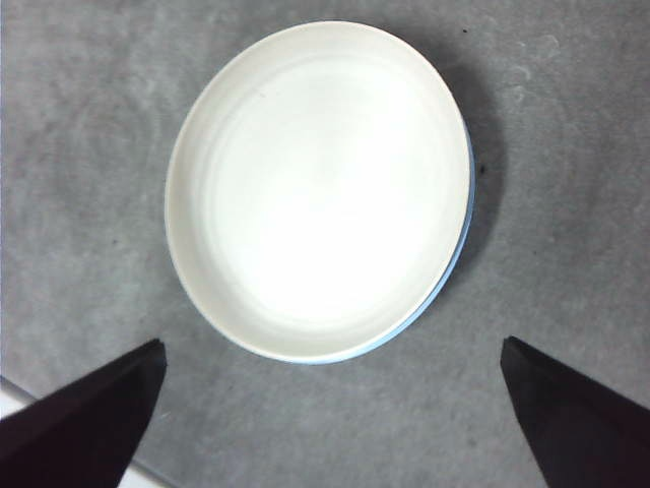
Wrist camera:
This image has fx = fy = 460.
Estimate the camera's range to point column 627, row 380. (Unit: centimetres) approx. 21.9 centimetres
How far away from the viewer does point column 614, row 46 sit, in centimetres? approx. 24.1 centimetres
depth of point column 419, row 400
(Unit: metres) approx. 0.262 metres
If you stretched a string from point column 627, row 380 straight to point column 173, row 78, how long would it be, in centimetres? approx. 37.7 centimetres
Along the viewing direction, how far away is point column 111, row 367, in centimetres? approx. 10.4 centimetres
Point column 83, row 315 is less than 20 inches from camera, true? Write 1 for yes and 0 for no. 1
